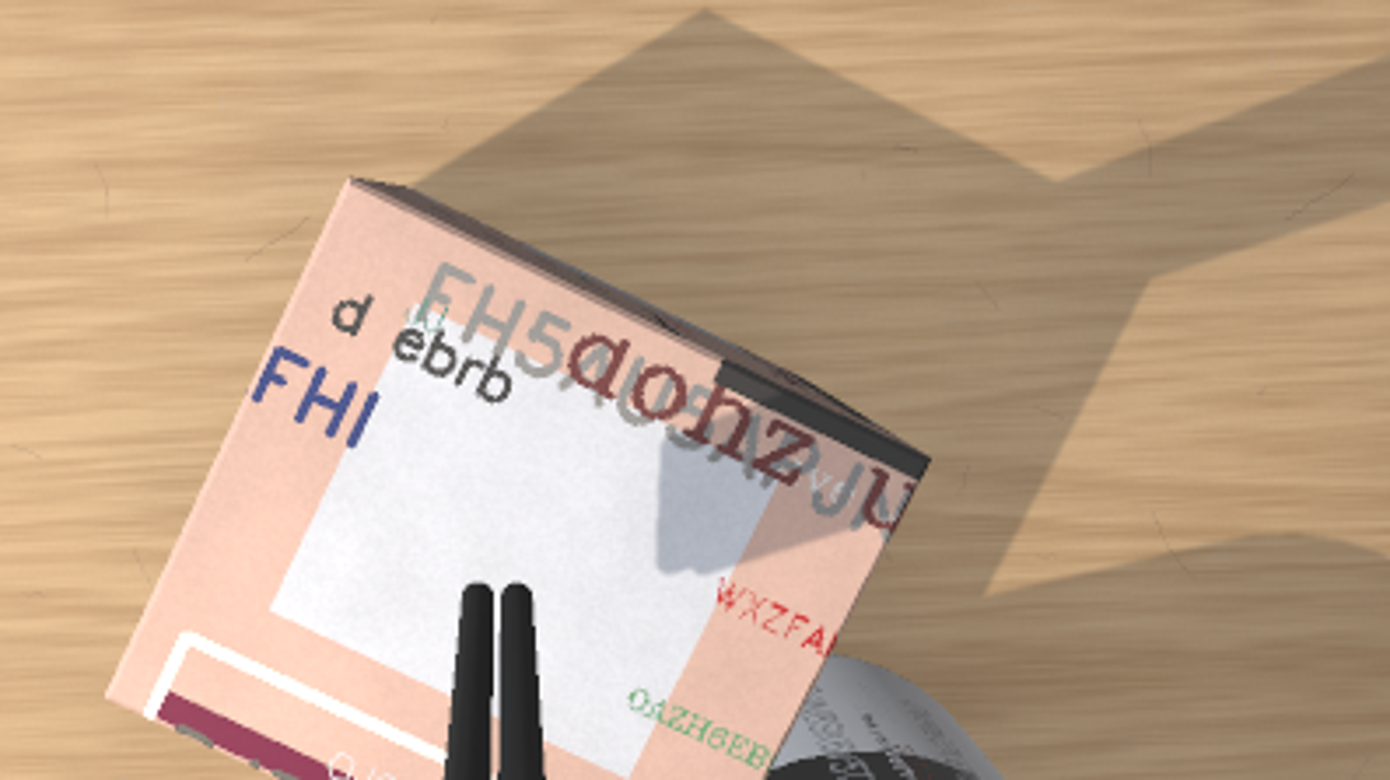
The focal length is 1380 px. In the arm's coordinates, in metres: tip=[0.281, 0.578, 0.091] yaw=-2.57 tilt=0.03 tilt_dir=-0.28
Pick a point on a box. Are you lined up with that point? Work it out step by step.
Box: at (544, 477)
Spot straight below the gripper: (502, 577)
Error right in the picture ~ 0.005 m
Error up in the picture ~ 0.013 m
Picture right, in the arm's axes = (cos(yaw), sin(yaw)) = (cos(-2.57), sin(-2.57)) = (-0.841, -0.541)
Picture up, in the arm's axes = (-sin(yaw), cos(yaw)) = (0.541, -0.841)
Move = error right * picture right + error up * picture up = 0.005 * (-0.841, -0.541) + 0.013 * (0.541, -0.841) = (0.003, -0.014) m
Target = tip + move = (0.281, 0.578) + (0.003, -0.014) = (0.284, 0.564) m
Distance to move = sqrt(0.003**2 + (-0.014)**2) = 0.014 m
Lined up (within 0.02 m)? 0.014 < 0.02, so yes
